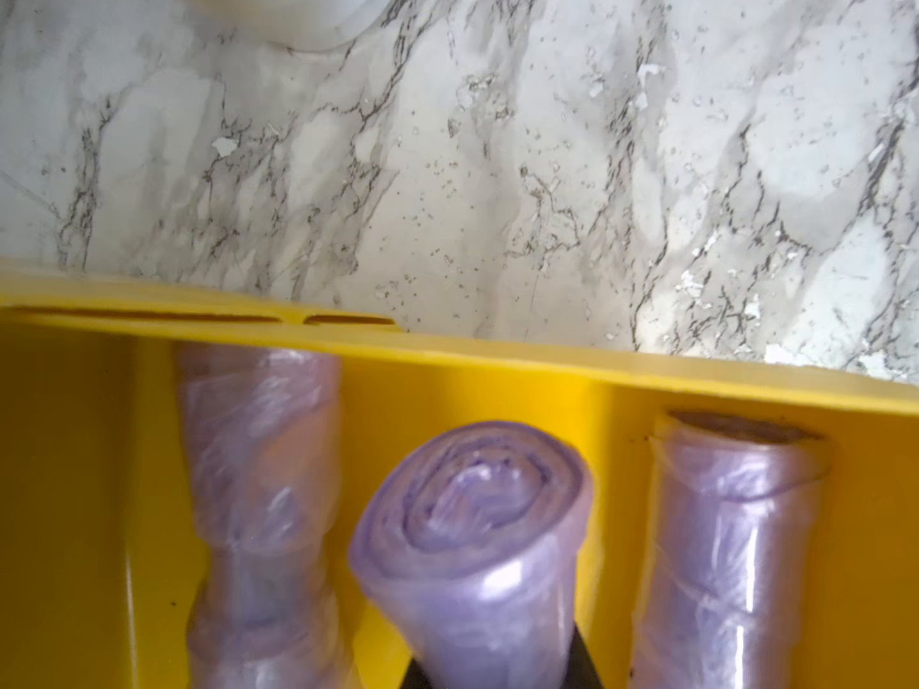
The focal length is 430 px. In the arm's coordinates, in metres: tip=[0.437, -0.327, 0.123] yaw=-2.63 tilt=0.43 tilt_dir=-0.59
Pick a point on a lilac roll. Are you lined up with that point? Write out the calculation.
Lilac roll: at (462, 601)
Spot straight below the gripper: (539, 471)
Error right in the image: about 0.004 m
Error up in the image: about 0.026 m (measured parallel to the ground, though from here the point appears below the landing spot)
Image right, in the arm's axes = (cos(yaw), sin(yaw)) = (cos(-2.63), sin(-2.63)) = (-0.872, -0.490)
Image up, in the arm's axes = (-sin(yaw), cos(yaw)) = (0.490, -0.872)
Move = error right * image right + error up * image up = 0.004 * (-0.872, -0.490) + 0.026 * (0.490, -0.872) = (0.009, -0.025) m
Target = tip + move = (0.437, -0.327) + (0.009, -0.025) = (0.446, -0.352) m
Distance to move = sqrt(0.009^2 + (-0.025)^2) = 0.027 m
Lined up (within 0.02 m)? 0.027 >= 0.02, so no
